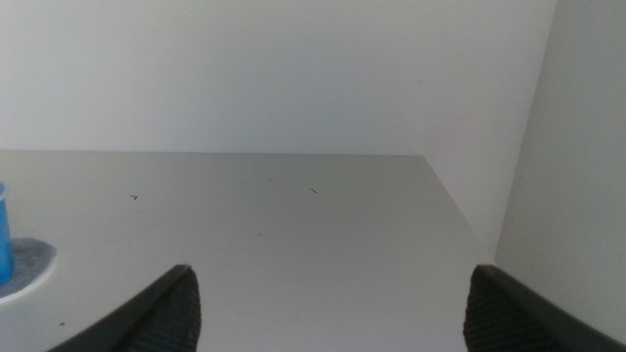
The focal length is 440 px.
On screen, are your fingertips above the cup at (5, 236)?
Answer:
no
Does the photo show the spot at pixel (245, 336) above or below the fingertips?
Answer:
below
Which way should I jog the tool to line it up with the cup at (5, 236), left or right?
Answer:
left
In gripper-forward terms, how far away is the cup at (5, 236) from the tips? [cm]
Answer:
23.2
